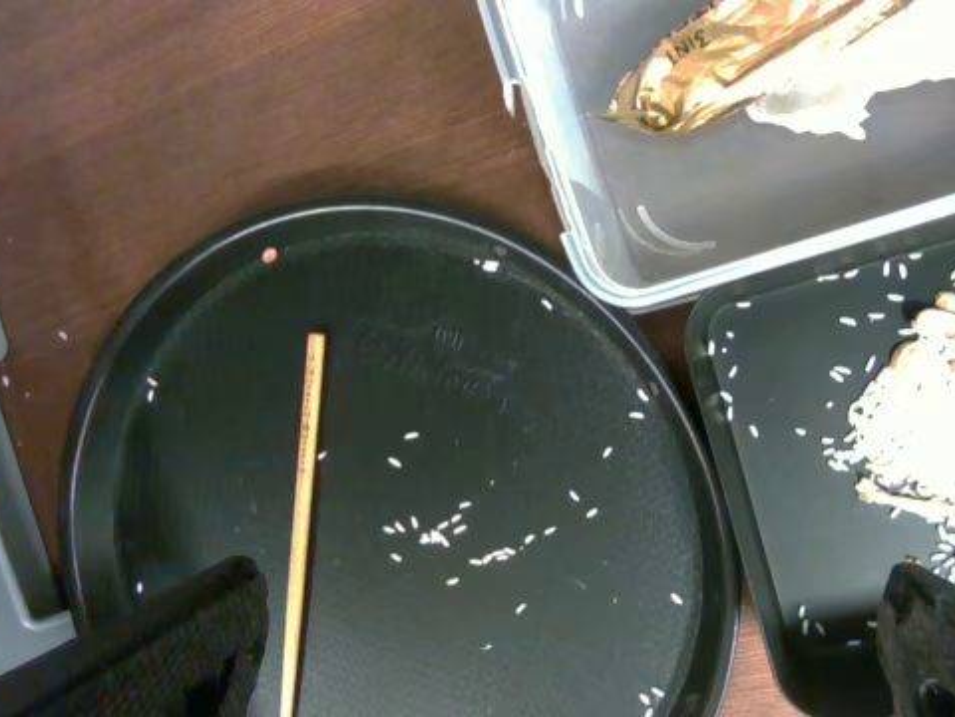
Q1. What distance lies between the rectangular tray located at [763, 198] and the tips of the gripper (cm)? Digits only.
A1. 23

